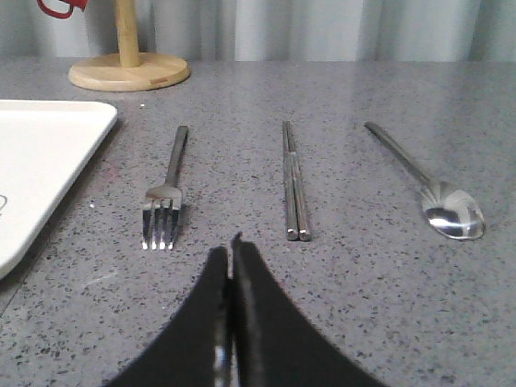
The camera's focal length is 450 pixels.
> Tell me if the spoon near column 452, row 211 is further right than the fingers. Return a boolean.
True
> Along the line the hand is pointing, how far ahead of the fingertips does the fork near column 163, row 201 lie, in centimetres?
16.0
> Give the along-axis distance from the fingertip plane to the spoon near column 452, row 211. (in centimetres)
16.1
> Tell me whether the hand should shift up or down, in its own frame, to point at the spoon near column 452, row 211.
down
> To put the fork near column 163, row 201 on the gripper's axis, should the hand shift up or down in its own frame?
down
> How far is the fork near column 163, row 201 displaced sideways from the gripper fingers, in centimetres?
4.3 to the left
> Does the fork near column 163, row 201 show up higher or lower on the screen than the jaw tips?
Higher
